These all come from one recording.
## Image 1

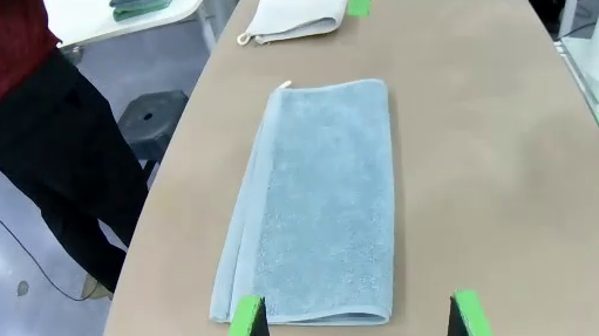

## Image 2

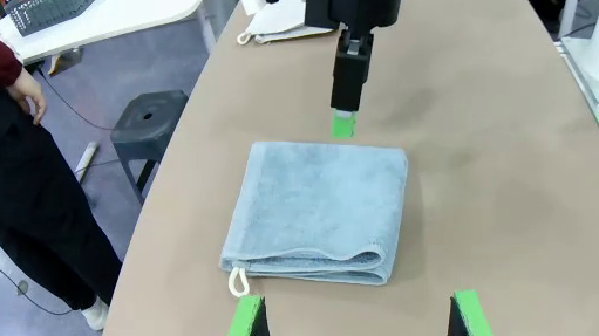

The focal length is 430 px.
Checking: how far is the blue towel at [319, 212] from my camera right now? approx. 453 millimeters
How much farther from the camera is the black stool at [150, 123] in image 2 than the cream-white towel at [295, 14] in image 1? 621 millimeters
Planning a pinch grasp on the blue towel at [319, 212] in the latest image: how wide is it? approx. 179 millimeters
